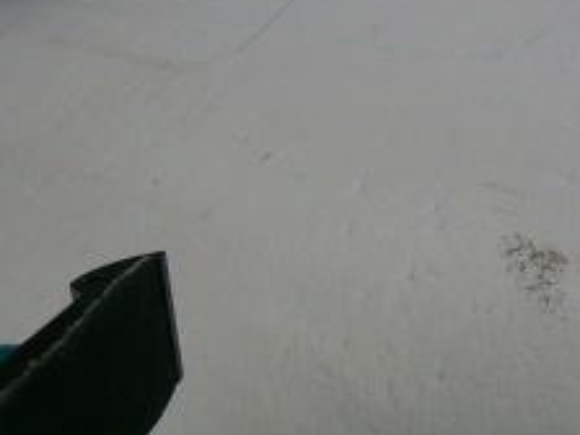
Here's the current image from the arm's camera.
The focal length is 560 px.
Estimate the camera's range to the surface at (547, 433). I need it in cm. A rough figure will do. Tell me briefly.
The range from the camera to the surface at (547, 433) is 12 centimetres.

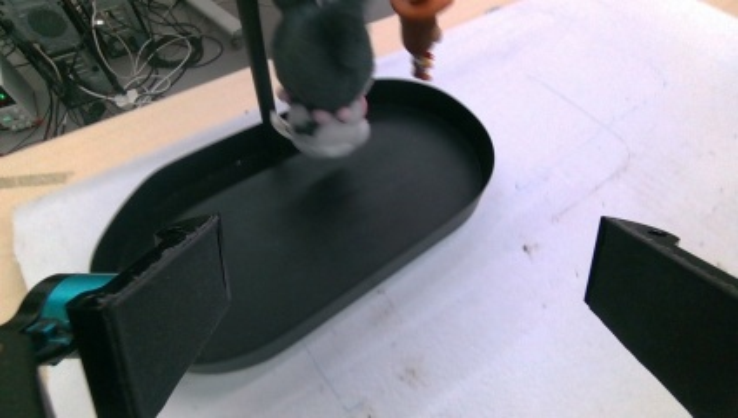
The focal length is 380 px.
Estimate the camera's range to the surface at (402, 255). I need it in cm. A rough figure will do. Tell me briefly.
The range from the camera to the surface at (402, 255) is 24 centimetres.

